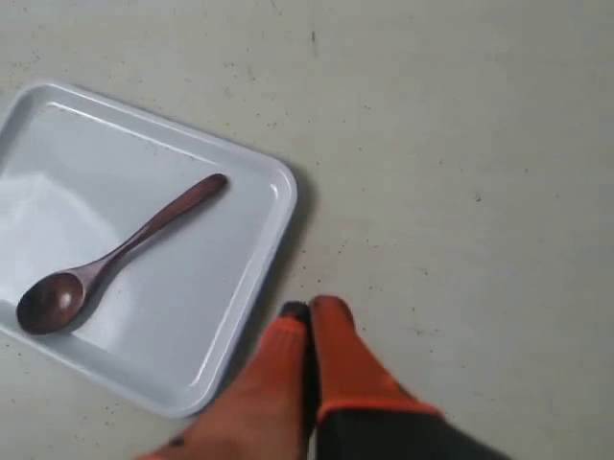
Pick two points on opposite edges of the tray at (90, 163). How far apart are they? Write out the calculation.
Real span: about 19.5 cm
Edge pixels: (65, 363), (167, 121)
Apparent span = sqrt((167 - 65)^2 + (363 - 121)^2) = 263 px
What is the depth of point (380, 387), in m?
0.078
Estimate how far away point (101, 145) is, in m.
0.392
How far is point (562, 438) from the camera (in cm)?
29.6
